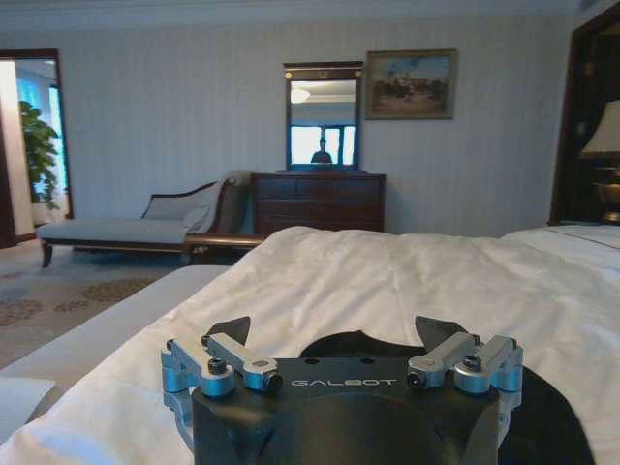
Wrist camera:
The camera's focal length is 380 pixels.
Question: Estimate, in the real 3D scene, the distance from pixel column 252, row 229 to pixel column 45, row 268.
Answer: About 187 centimetres.

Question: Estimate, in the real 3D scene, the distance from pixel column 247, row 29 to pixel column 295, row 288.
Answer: About 341 centimetres.

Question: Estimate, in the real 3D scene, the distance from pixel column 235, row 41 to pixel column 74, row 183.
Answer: About 228 centimetres.

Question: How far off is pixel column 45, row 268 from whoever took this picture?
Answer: About 338 centimetres.

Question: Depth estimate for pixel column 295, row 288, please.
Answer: About 93 centimetres.

